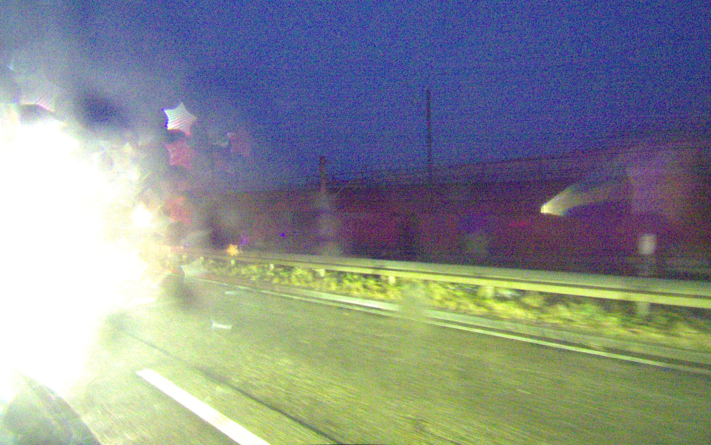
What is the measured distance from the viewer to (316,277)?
8664 millimetres

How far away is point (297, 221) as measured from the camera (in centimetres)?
3960

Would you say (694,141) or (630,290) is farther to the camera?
(694,141)

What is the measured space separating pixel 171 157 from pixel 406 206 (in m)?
12.7

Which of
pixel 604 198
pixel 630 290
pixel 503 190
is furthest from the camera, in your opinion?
pixel 503 190

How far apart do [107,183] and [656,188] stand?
71.5 ft

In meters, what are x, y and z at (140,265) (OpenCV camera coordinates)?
(-7.73, 1.58, 13.65)

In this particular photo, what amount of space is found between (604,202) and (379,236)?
60.6 feet

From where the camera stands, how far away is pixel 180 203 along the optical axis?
3690 centimetres

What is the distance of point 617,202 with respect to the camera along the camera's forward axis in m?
14.3

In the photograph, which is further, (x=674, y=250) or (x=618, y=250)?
(x=618, y=250)

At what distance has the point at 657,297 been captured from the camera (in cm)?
433

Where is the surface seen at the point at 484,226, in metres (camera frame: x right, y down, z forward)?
(9.05, 0.30, 24.95)

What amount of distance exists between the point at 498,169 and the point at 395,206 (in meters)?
7.62

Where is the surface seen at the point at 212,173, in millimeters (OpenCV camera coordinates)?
(-16894, -5711, 45477)

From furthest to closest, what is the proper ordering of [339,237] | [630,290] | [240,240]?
[240,240]
[339,237]
[630,290]

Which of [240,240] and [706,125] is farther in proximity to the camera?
[240,240]

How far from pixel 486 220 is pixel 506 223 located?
52.8 inches

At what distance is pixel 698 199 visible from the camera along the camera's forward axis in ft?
41.3

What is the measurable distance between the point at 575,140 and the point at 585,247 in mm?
5928

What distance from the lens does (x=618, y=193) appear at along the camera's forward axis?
13506 millimetres

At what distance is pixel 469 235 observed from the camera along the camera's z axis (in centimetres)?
2571

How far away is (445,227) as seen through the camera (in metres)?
27.0
